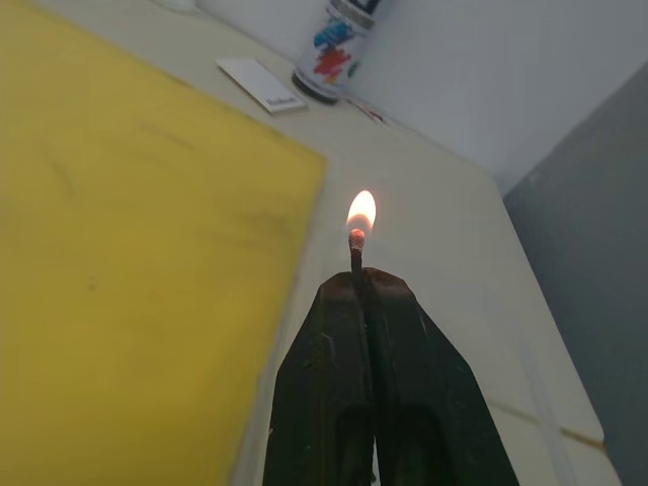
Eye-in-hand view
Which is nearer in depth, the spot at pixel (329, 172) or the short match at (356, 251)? short match at (356, 251)
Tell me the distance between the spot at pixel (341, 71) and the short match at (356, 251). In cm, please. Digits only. 36.5
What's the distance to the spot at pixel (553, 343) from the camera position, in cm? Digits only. 33.5
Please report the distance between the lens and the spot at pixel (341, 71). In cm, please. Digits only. 42.1
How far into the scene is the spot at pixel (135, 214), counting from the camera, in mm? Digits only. 202
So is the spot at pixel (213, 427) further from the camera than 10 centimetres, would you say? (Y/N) Y
